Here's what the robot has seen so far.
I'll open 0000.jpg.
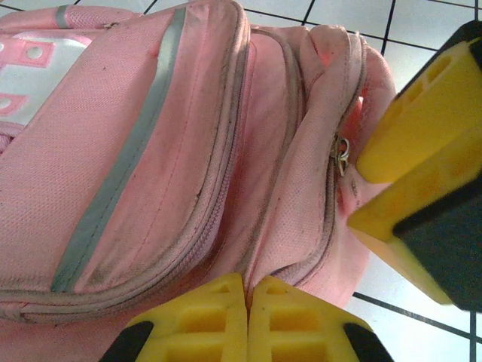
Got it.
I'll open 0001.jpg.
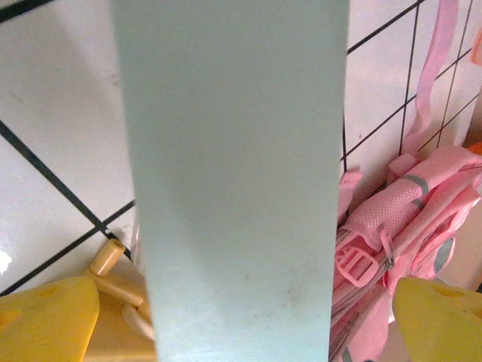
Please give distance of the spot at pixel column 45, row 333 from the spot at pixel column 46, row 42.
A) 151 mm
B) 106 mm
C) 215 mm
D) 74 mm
B
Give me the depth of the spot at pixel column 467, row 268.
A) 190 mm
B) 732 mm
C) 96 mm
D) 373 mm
B
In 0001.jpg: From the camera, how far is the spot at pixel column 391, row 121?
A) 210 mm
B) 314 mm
B
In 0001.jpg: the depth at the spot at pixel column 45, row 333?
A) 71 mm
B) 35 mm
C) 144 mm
A
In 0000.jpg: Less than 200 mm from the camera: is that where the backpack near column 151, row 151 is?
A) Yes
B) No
A
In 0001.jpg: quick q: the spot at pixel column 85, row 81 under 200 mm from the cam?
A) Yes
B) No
A
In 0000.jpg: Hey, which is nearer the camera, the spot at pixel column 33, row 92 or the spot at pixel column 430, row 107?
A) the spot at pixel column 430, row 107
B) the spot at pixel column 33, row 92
A
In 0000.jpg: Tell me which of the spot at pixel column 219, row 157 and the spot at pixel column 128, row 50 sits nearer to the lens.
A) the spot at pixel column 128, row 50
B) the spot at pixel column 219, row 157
B
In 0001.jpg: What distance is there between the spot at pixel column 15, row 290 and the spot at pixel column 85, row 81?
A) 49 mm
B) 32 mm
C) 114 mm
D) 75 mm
C
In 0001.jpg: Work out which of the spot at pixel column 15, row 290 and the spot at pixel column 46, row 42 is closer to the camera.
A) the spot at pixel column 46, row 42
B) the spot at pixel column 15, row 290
A
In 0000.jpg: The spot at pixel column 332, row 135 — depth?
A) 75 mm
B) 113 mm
B
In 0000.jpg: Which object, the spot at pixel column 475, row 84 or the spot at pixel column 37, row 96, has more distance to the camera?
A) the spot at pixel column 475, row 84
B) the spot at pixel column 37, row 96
B
